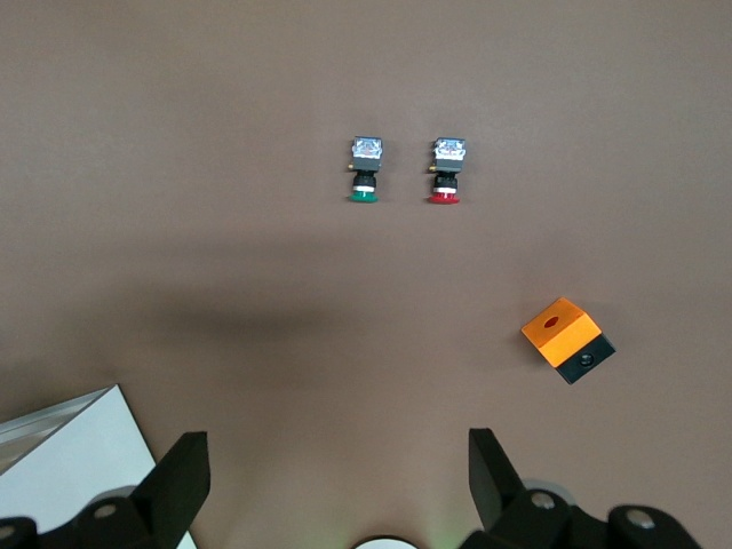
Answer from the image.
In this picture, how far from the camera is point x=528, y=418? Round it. 64 cm
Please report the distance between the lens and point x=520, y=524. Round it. 10 cm
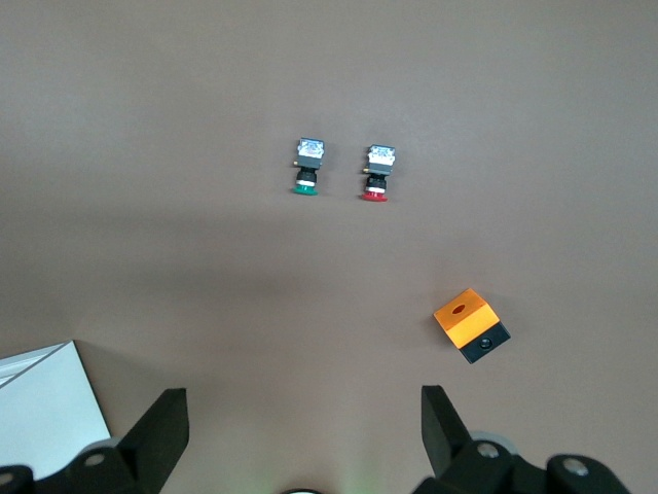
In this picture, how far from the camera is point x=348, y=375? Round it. 66 cm
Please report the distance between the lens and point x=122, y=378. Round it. 66 cm
